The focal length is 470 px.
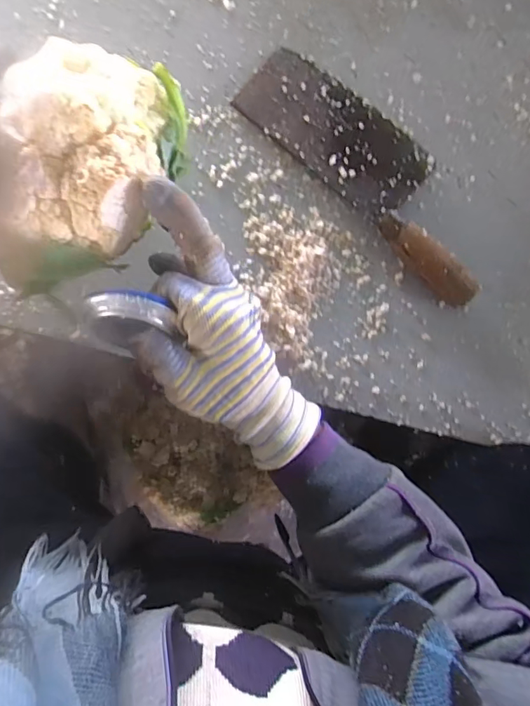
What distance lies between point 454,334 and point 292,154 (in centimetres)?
21.1

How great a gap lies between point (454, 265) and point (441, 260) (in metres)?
0.012

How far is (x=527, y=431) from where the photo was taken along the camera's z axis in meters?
0.421

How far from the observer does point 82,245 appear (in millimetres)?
269

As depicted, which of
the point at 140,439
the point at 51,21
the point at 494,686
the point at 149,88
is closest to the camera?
the point at 494,686

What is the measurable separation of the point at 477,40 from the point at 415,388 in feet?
1.083

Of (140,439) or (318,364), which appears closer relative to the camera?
(318,364)

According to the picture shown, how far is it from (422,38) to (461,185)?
0.460 feet

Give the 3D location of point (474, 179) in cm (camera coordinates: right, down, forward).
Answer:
(19.0, -15.8, 43.1)

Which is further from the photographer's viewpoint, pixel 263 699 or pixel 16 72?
pixel 16 72

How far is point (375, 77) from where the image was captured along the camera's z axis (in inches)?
16.82

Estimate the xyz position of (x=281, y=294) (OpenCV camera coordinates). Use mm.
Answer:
(14, -49, 398)

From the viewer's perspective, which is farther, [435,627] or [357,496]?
[357,496]

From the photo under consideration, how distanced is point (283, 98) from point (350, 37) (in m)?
0.089

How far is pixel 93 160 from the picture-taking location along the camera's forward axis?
0.245 m

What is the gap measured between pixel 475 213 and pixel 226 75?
0.252 m

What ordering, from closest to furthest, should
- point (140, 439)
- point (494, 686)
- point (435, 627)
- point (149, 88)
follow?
1. point (435, 627)
2. point (494, 686)
3. point (149, 88)
4. point (140, 439)

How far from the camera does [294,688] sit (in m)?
0.226

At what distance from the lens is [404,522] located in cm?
28.7

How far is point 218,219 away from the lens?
399 mm

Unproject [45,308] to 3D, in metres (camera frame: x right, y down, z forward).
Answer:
(-0.174, -0.036, 0.376)

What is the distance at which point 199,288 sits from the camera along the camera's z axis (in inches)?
10.43

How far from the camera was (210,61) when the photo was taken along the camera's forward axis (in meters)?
0.408
